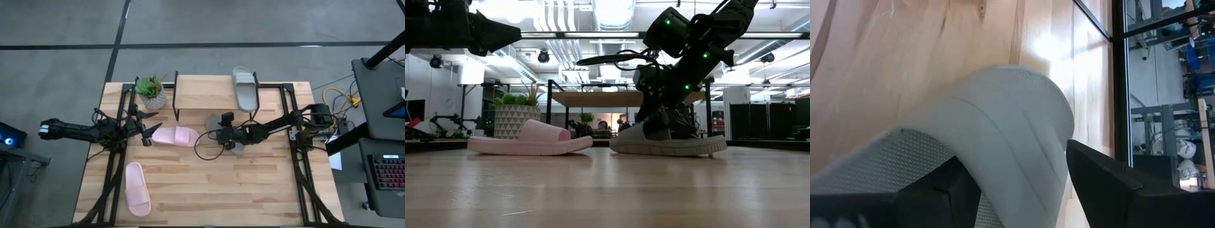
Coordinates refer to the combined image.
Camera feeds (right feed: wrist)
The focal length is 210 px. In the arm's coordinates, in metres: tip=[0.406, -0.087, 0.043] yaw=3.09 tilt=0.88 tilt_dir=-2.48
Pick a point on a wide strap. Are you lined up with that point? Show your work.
Wide strap: at (1012, 126)
Spot straight below the gripper: (1010, 148)
Error right in the image ≈ 0.003 m
Error up in the image ≈ 0.012 m
Image right, in the arm's axes = (cos(yaw), sin(yaw)) = (cos(3.09), sin(3.09)) = (-0.999, 0.052)
Image up, in the arm's axes = (-sin(yaw), cos(yaw)) = (-0.052, -0.999)
Move = error right × image right + error up × image up = 0.003 × (-0.999, 0.052) + 0.012 × (-0.052, -0.999) = (-0.004, -0.012) m
Target = tip + move = (0.406, -0.087) + (-0.004, -0.012) = (0.402, -0.099) m
Distance to move = √((-0.004)² + (-0.012)²) = 0.013 m
Lined up (within 0.02 m)? 0.013 < 0.02, so yes
